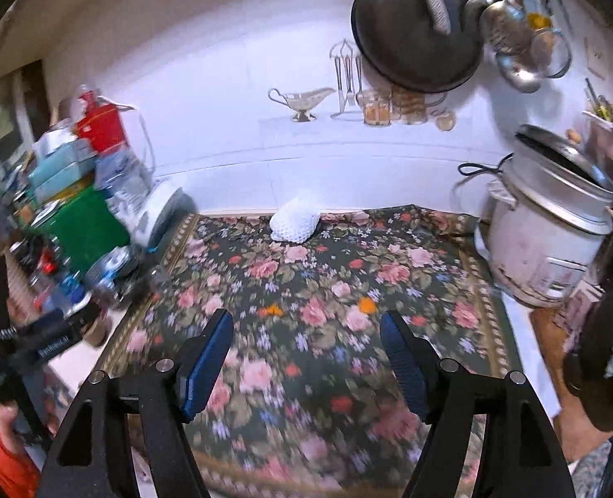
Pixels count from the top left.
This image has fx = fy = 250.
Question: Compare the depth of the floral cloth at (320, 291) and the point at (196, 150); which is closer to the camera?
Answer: The floral cloth at (320, 291).

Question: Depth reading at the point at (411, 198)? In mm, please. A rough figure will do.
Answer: Approximately 503 mm.

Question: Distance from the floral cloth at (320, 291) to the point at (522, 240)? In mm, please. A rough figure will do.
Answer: Approximately 355 mm.

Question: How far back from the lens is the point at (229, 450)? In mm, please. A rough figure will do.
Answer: Approximately 236 mm.

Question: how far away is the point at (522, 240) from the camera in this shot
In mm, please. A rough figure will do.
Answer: Approximately 289 mm.

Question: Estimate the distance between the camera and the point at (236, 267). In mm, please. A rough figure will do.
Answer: Approximately 507 mm.

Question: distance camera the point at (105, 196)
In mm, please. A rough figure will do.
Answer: Approximately 437 mm.

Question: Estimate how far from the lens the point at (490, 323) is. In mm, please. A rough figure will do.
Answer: Approximately 320 mm.

